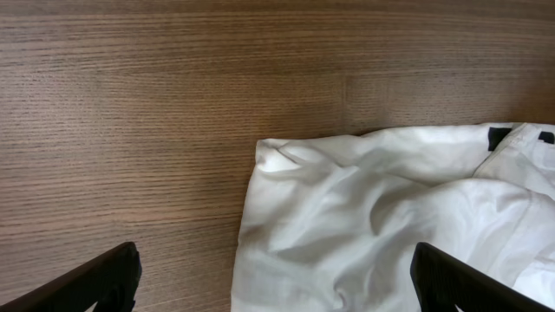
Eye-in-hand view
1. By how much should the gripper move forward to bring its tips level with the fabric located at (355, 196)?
11.3 centimetres
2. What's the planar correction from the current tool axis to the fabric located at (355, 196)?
right by 6.1 centimetres, down by 5.2 centimetres
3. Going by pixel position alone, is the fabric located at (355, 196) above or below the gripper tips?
above
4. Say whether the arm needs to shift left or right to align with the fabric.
right
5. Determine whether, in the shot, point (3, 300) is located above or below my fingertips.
below
